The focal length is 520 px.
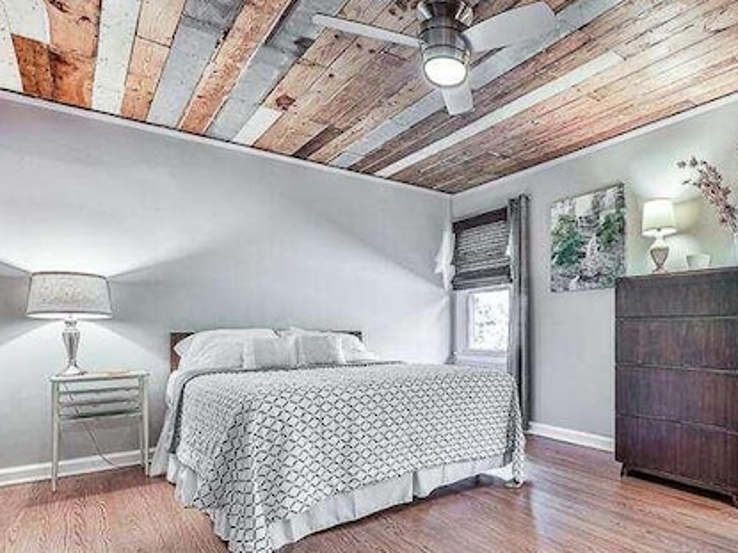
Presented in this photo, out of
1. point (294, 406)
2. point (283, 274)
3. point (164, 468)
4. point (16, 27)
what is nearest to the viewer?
point (294, 406)

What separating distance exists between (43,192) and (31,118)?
1.67ft

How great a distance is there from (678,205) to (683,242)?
0.28 m

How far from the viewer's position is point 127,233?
410 cm

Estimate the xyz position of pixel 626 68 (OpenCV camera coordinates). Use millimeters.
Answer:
(1546, -1241, 2914)

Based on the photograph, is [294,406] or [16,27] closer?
[294,406]

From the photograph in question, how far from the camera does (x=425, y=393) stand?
296cm

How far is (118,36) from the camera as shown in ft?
9.90

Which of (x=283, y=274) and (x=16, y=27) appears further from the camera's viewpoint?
(x=283, y=274)

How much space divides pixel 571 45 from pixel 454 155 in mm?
1854

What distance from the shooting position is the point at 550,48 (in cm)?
276

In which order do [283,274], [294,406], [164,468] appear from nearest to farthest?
1. [294,406]
2. [164,468]
3. [283,274]

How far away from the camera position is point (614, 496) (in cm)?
289

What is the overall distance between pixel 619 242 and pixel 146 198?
369cm

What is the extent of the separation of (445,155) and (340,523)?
10.2ft

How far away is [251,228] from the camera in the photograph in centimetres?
458

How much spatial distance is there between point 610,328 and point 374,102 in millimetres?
2524

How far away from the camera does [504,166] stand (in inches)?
188

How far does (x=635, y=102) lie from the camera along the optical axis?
3.34 m

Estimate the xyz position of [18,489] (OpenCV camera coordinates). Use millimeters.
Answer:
(-2135, 1332, 3509)

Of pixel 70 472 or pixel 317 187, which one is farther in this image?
pixel 317 187

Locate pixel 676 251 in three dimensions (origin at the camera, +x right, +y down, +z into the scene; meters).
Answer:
(2.26, -0.18, 3.51)

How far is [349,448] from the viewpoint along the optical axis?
263cm
